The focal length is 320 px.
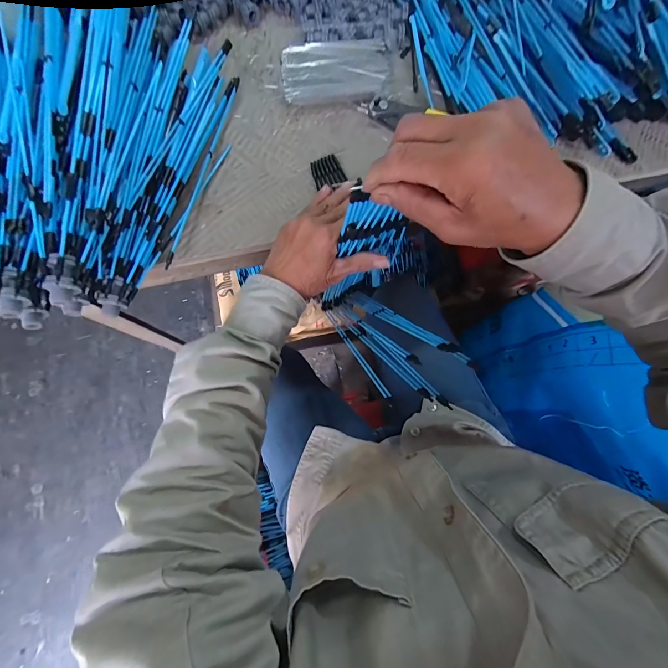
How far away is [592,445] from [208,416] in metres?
0.630

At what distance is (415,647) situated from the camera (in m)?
0.161

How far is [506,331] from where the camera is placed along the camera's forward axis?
79.2 cm

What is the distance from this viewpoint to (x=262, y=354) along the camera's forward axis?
27.9cm

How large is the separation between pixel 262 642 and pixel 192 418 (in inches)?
5.61

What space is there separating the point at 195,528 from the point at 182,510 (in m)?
0.014

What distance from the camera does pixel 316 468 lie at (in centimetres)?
45.4

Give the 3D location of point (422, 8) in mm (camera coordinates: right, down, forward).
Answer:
(110, -405, 402)

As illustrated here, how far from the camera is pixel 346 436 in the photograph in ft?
1.534

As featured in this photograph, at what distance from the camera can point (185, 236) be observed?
34.4 centimetres

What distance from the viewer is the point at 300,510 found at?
1.435 feet

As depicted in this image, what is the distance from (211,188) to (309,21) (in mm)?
248

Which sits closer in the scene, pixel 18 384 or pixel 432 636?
pixel 432 636

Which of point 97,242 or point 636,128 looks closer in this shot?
point 97,242

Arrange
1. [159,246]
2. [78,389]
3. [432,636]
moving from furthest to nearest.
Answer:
[78,389] → [159,246] → [432,636]

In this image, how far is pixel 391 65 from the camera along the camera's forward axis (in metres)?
0.384

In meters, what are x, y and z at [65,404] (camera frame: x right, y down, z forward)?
(-0.858, 0.225, 1.032)

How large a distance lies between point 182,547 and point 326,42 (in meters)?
0.533

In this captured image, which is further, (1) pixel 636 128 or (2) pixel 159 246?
(1) pixel 636 128

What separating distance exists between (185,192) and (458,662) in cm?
42.5

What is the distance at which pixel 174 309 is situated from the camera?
110.9cm

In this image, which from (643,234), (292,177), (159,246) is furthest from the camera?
(292,177)

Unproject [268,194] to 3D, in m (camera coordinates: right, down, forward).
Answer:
(-0.072, -0.155, 0.359)
